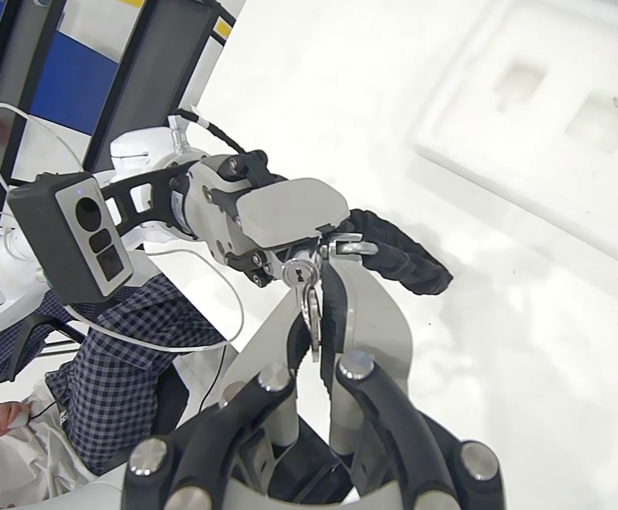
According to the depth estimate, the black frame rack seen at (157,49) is 1.071 meters from the camera.
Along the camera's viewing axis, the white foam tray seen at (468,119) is 0.370 meters out.
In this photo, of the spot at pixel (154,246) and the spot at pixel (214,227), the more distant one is the spot at pixel (154,246).
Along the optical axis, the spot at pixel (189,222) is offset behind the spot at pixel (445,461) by 0.187 meters.
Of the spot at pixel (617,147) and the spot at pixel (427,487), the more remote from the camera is the spot at pixel (617,147).
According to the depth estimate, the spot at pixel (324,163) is 0.499 meters from the camera.
